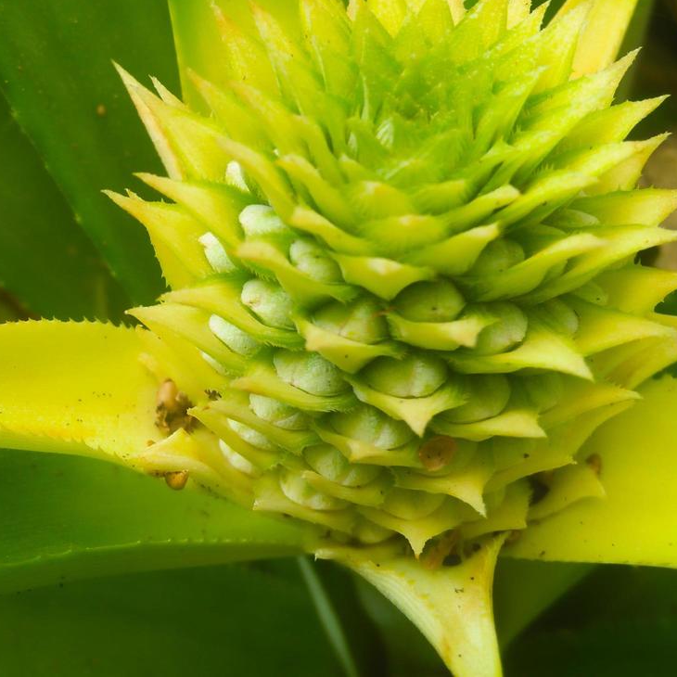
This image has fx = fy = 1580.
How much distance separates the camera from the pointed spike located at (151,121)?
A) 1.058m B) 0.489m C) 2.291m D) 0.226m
D) 0.226m

